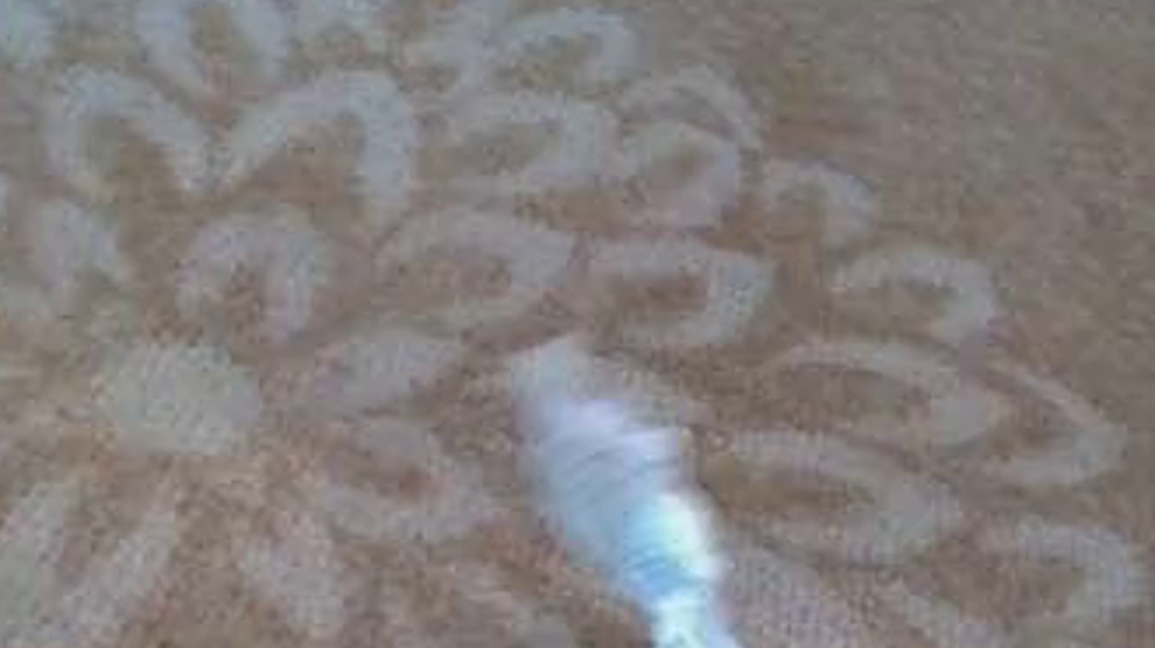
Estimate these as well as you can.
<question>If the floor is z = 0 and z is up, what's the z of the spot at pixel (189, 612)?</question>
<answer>0.000 m</answer>
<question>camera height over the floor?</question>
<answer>0.192 m</answer>
